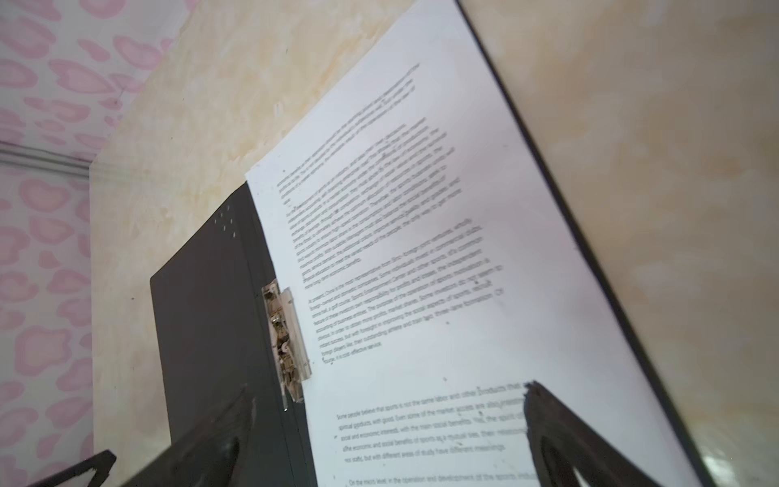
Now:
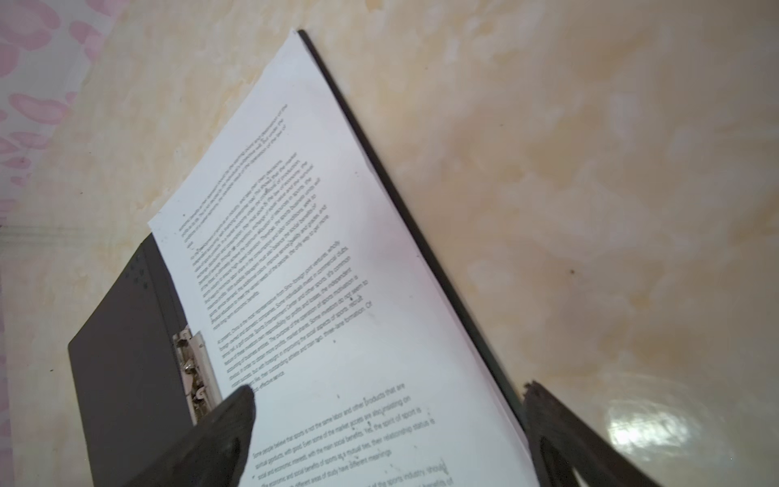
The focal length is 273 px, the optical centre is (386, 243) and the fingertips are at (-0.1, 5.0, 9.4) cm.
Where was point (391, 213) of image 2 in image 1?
[544, 197]
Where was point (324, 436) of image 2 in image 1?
[422, 415]
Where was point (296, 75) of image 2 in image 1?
[435, 32]
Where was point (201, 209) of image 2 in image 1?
[303, 167]
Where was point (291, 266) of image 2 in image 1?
[404, 238]
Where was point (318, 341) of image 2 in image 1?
[427, 319]
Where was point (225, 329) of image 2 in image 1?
[318, 290]
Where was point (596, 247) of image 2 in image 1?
out of view
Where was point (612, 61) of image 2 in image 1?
out of view
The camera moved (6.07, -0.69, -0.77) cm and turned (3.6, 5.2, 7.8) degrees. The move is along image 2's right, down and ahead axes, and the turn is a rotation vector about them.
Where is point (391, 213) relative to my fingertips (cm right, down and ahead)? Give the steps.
Match in image 1: (544, 197)
Lens distortion: small
Corrected for the turn = (544, 197) rotated by (-3.6, -5.2, -7.8) degrees = (505, 198)
Parallax in x = 505 - 391 = 114 px
Pixels from centre = 505 - 386 = 119 px
Depth = (focal length * move right - pixels from centre * move ahead) / parallax = (273 * 6.07 - 119 * (-0.77)) / 114 = (1657.11 - (-91.63)) / 114 = 1748.74 / 114 = 15.3 cm
Right of the camera = (x - centre x) * depth / focal length = (391 - 386) * 15.3 / 273 = 0.3 cm
Down from the camera = (y - centre y) * depth / focal length = (213 - 243) * 15.3 / 273 = -1.7 cm
From the fingertips = (right, down, depth) - fingertips = (0.3, -1.7, 15.3) - (-0.1, 5.0, 9.4) = (0.4, -6.7, 5.9) cm
Is that point where the fingertips would close? no
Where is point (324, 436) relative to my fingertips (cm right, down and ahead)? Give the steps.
Match in image 1: (422, 415)
Lens distortion: small
Corrected for the turn = (422, 415) rotated by (-3.6, -5.2, -7.8) degrees = (423, 433)
Parallax in x = 423 - 324 = 99 px
Pixels from centre = 423 - 386 = 37 px
Depth = (focal length * move right - pixels from centre * move ahead) / parallax = (273 * 6.07 - 37 * (-0.77)) / 99 = (1657.11 - (-28.49)) / 99 = 1685.6 / 99 = 17.0 cm
Right of the camera: about -3.9 cm
Down from the camera: about 11.2 cm
From the fingertips = (right, down, depth) - fingertips = (-3.9, 11.2, 17.0) - (-0.1, 5.0, 9.4) = (-3.8, 6.2, 7.6) cm
Is that point where the fingertips would close? no
